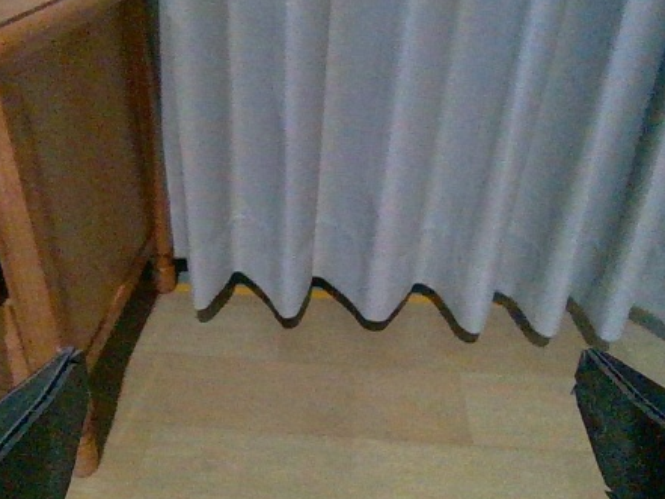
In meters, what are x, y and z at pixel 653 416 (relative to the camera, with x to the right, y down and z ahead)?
(0.044, 0.023, 0.087)

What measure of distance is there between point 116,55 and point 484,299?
1.933ft

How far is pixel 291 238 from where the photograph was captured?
0.85 metres

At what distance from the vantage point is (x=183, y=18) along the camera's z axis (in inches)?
26.34

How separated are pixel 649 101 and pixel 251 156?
19.78 inches

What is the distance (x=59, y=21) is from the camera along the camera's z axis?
0.47 meters

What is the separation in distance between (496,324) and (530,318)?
0.162 feet

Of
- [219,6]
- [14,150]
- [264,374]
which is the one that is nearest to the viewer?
[14,150]

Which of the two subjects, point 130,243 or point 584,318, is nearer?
point 130,243

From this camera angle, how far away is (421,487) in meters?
0.71

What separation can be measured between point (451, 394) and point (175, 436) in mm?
371

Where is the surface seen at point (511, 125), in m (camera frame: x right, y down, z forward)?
(0.211, -0.147, 0.727)

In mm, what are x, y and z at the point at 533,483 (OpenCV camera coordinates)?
(233, 274, 729)

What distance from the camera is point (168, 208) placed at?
88.9cm

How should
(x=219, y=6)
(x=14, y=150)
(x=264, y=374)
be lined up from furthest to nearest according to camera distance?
1. (x=264, y=374)
2. (x=219, y=6)
3. (x=14, y=150)

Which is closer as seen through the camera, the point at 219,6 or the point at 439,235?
the point at 219,6

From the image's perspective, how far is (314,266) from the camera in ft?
3.12

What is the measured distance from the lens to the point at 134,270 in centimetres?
76.8

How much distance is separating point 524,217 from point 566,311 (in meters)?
0.20

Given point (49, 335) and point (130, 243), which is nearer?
point (49, 335)

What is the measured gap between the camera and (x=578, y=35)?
2.376ft

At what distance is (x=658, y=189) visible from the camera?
0.77 m

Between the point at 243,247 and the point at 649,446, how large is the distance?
83.2 cm
